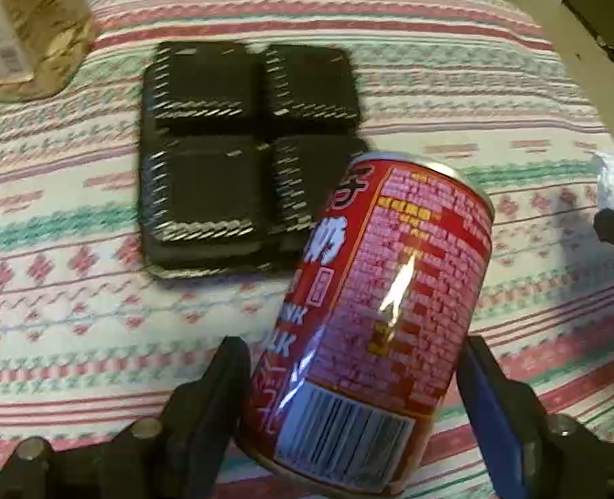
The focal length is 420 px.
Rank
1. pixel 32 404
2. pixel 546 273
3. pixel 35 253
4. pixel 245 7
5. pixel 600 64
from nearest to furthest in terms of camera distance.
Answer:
pixel 32 404, pixel 35 253, pixel 546 273, pixel 245 7, pixel 600 64

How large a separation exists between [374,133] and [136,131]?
14.9 centimetres

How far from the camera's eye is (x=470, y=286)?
0.098 metres

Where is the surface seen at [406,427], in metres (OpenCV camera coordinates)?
(0.021, 0.040, 0.085)

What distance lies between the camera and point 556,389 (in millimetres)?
193

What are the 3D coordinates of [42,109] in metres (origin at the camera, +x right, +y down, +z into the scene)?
(-0.187, -0.095, 0.236)

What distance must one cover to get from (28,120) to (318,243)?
251 mm

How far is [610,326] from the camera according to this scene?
21.3 centimetres

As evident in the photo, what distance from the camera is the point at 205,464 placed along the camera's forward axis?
7.6cm

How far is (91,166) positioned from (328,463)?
21.4cm

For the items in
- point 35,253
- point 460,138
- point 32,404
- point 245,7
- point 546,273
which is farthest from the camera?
point 245,7

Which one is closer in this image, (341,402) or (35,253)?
(341,402)

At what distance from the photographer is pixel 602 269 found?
230 mm

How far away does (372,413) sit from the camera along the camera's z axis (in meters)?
0.083

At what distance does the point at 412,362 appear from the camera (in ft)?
0.286

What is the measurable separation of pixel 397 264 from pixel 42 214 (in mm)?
208

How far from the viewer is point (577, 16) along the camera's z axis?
1008mm

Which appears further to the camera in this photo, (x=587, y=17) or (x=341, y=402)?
(x=587, y=17)

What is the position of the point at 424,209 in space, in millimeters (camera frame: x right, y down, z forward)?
(28, -9, 95)

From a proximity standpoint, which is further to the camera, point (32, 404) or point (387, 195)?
point (32, 404)

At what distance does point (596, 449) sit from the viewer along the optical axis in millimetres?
58

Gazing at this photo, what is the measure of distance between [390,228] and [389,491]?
0.062 metres

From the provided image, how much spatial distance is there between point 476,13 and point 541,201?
22.0 cm
